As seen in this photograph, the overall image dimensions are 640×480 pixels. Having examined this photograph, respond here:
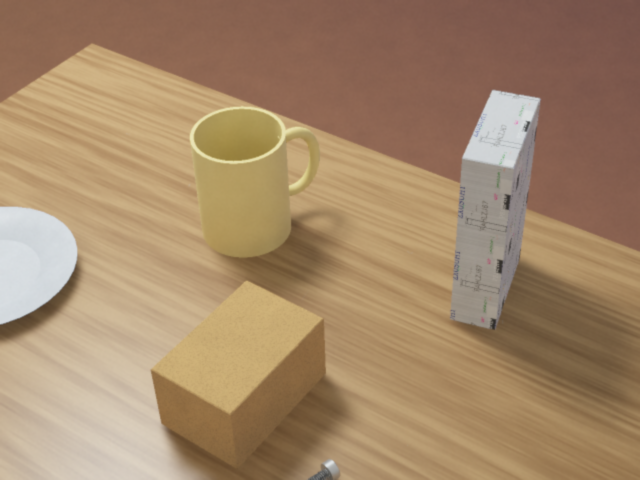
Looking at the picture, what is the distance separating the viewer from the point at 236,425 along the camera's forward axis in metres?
0.77

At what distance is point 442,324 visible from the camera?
89.8cm

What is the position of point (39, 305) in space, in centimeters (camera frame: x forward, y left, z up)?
(90.7, 23.7, -5.5)

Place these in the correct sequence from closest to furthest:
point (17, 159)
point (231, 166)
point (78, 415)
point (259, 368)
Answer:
point (259, 368)
point (78, 415)
point (231, 166)
point (17, 159)

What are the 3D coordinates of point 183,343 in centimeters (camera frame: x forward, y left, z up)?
(80.2, 10.2, -7.7)

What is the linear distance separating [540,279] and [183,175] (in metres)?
0.36

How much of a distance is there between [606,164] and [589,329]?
139.7 cm

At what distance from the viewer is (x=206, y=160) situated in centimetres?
90.4

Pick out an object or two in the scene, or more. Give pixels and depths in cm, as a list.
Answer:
- mug [246, 188]: 91.4 cm

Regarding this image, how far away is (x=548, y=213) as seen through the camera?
2106mm

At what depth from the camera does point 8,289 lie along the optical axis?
938 millimetres

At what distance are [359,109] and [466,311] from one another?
1541mm

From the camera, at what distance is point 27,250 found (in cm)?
97.5

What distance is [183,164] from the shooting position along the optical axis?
107.1 centimetres

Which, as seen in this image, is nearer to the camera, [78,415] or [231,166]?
[78,415]

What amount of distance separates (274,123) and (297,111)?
4.771 ft

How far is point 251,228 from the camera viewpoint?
0.94 meters
